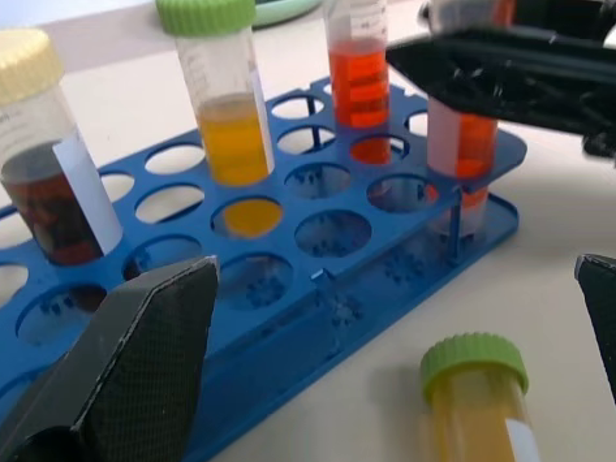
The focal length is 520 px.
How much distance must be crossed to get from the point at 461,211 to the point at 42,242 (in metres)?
0.160

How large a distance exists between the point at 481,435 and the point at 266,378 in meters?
0.074

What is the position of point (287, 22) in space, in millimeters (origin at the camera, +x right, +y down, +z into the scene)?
(-20, -211, 523)

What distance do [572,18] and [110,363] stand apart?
8.21 inches

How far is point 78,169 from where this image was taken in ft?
0.583

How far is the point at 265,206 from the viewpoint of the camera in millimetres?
213

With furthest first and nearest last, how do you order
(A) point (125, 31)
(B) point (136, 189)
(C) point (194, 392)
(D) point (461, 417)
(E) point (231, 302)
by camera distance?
(A) point (125, 31) → (B) point (136, 189) → (E) point (231, 302) → (D) point (461, 417) → (C) point (194, 392)

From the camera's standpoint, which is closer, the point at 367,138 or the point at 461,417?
the point at 461,417

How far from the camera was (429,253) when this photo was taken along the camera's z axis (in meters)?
0.230

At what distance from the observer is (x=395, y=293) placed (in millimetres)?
217

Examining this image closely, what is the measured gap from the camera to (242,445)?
178 mm

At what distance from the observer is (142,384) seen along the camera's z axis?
0.230ft

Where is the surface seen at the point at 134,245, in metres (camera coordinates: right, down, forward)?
(-0.063, 0.005, 0.196)

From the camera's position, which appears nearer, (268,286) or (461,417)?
(461,417)

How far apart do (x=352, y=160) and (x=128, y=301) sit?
16.2cm

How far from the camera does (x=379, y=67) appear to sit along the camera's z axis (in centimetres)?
23.6

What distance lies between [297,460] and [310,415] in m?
0.016

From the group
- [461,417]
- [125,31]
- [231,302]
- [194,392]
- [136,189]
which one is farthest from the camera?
[125,31]

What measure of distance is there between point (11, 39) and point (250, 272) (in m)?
0.102

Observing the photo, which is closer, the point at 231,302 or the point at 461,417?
the point at 461,417

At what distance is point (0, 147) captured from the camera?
0.161m

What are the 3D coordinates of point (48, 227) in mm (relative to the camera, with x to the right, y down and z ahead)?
(-87, -1, 181)

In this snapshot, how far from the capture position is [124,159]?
24.8 cm
